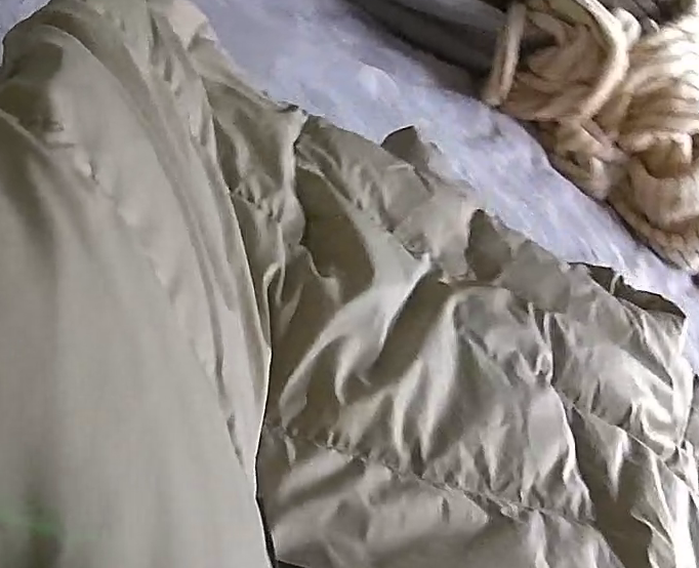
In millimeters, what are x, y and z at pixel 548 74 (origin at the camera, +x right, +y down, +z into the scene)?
(193, -193, 553)

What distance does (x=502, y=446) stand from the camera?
0.219 m

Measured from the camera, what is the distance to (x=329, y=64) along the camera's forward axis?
1.450 feet

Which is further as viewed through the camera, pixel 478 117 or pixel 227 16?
pixel 478 117

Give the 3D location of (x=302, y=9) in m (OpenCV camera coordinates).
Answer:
(-0.027, -0.221, 0.482)

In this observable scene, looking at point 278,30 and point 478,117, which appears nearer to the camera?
point 278,30

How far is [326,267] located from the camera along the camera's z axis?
8.69 inches

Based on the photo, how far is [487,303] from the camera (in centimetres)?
25.8

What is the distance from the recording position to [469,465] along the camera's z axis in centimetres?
21.0

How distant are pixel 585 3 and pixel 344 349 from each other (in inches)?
18.47

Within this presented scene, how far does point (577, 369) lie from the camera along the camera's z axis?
27.9cm

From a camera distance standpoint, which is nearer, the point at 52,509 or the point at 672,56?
the point at 52,509

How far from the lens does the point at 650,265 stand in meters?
0.631

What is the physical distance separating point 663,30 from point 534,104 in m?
0.180

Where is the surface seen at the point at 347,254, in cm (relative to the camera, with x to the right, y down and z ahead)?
(0.0, -1.0, 22.6)

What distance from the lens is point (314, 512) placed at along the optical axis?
0.175m

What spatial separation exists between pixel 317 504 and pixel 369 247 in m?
0.096

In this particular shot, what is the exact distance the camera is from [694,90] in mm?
580

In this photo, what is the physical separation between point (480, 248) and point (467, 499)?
0.382 ft

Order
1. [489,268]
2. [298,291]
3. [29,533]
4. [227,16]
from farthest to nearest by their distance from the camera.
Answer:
[227,16] > [489,268] > [298,291] > [29,533]

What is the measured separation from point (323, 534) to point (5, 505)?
5.50 inches

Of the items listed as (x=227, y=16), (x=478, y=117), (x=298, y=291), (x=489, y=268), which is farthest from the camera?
(x=478, y=117)

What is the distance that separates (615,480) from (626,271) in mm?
368
